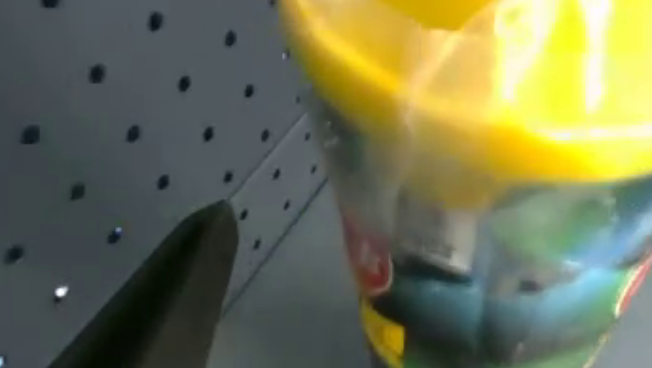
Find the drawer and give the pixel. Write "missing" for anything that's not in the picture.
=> missing
Say whether the yellow lid at [489, 186] is located less than 12 centimeters from the camera that shot this. Reply YES or NO. Write "missing" for anything that's not in the picture.
=> YES
What's the distance from my viewpoint to the spot at pixel [410, 363], in cm?
=> around 13.6 centimeters
Is the spot at pixel [251, 40] less than 40 centimeters away from where the picture was taken? Reply YES or NO.
=> YES
